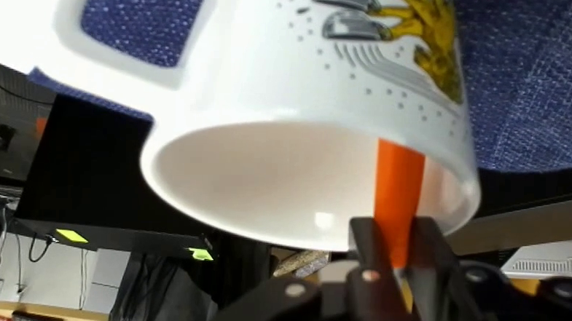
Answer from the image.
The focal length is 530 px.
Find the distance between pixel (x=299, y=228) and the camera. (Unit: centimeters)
Pixel (x=299, y=228) sits about 18.9 cm away.
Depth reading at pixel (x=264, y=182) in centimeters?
Approximately 18.3 cm.
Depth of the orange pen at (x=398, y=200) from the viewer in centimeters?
I'd estimate 15.5 cm.
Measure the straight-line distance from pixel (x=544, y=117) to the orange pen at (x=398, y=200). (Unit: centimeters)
Approximately 12.1 cm.
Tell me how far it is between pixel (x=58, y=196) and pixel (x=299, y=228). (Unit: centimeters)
approx 143.2 cm
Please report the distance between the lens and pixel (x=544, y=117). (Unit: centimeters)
It's about 23.9 cm away.
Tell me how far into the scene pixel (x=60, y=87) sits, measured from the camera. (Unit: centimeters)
Looks like 27.0 cm.
